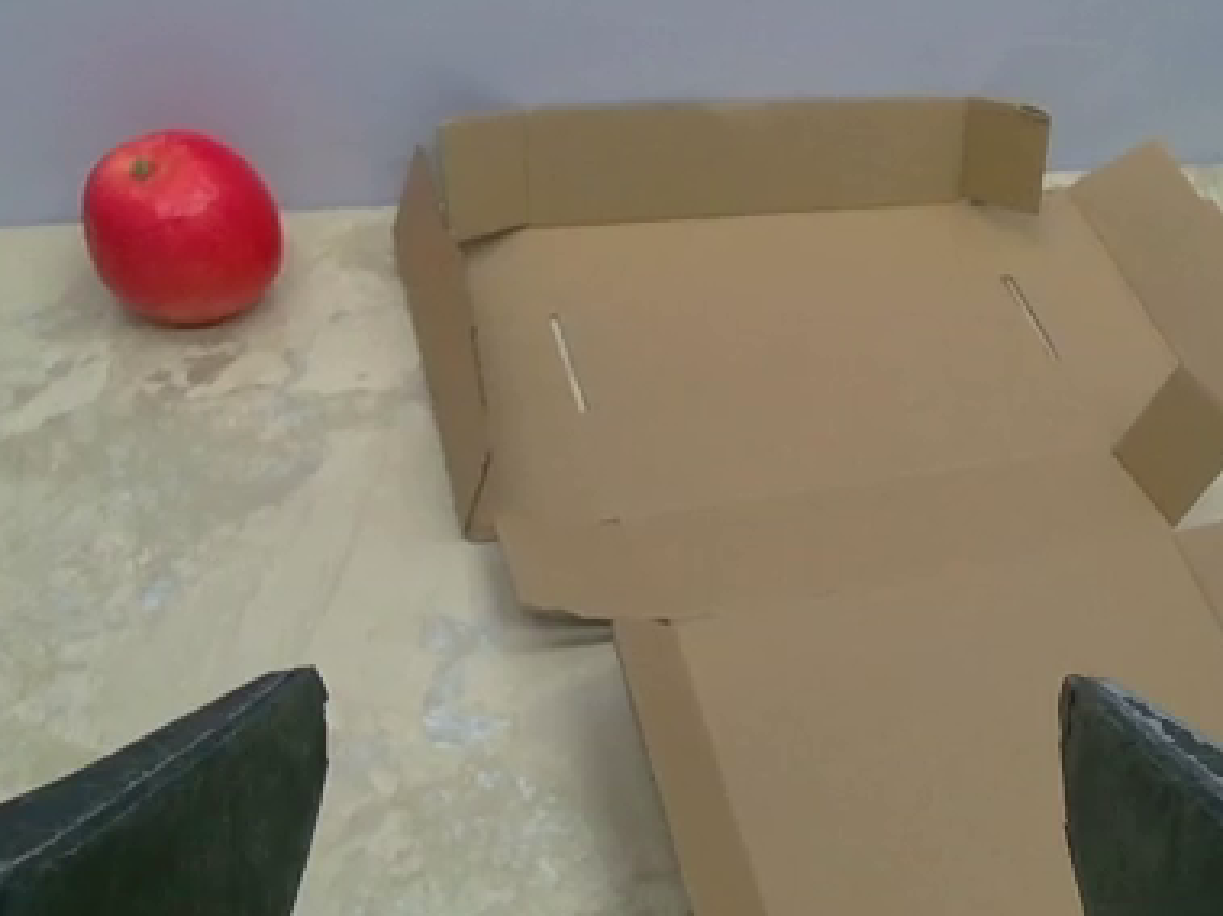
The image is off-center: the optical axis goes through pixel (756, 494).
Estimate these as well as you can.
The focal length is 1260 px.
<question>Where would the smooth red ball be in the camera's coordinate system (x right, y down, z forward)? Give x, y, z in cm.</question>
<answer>-23.2, -11.1, 50.2</answer>
